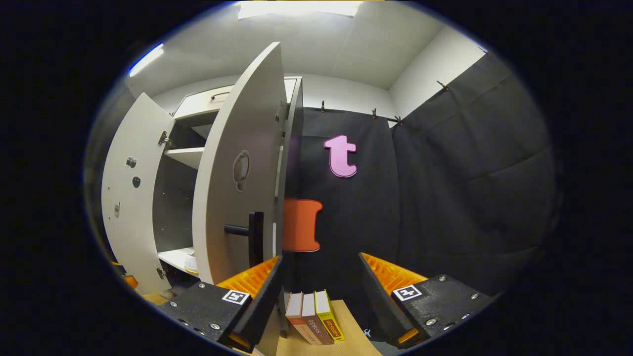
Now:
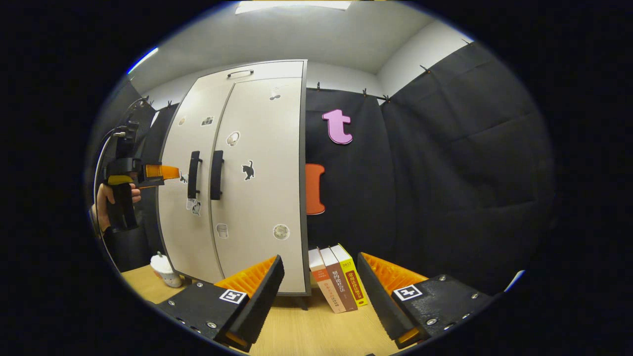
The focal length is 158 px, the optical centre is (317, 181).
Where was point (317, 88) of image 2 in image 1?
[321, 108]
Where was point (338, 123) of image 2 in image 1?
[341, 152]
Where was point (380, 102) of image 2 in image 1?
[390, 124]
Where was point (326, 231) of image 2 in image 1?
[316, 273]
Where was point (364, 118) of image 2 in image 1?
[371, 146]
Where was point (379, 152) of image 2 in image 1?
[385, 186]
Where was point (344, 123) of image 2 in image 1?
[348, 152]
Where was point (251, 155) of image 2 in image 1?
hidden
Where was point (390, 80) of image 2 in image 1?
[403, 98]
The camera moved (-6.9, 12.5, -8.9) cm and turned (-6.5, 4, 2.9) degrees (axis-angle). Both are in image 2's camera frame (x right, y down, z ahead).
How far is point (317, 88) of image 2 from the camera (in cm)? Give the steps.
Match in image 1: (321, 108)
Lens distortion: too large to triangulate
Estimated depth ≈ 97.6 cm
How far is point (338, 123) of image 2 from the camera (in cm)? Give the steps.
Match in image 1: (341, 152)
Lens distortion: too large to triangulate
Estimated depth ≈ 90.5 cm
